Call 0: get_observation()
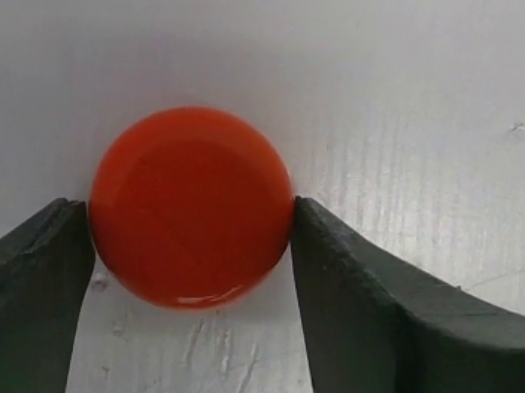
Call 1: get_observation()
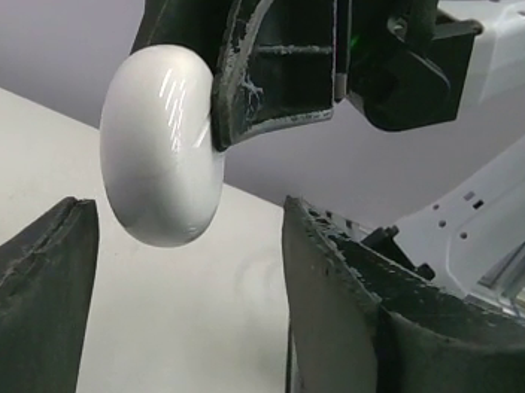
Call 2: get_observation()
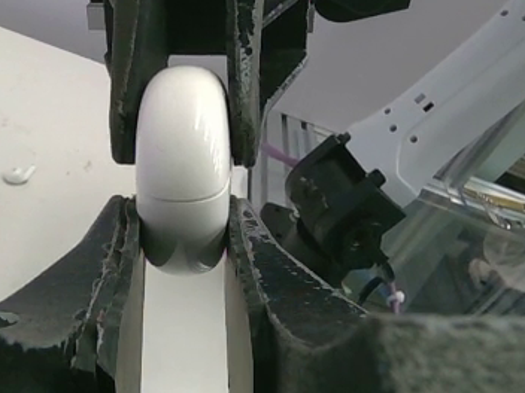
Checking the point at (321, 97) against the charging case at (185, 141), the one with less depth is the charging case at (185, 141).
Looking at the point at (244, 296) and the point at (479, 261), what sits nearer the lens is the point at (244, 296).
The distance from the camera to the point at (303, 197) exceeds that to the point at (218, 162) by fourteen inches.
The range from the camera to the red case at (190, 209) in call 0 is five inches.
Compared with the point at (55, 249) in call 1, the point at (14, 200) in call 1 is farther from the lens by eighteen inches.
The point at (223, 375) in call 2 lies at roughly eighteen inches from the camera.
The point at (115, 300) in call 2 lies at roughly three inches from the camera.
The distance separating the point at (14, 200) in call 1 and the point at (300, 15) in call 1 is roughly eighteen inches.
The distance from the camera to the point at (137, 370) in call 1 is eighteen inches.
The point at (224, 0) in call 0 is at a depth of six inches.
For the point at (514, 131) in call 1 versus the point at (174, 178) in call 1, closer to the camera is the point at (174, 178) in call 1.
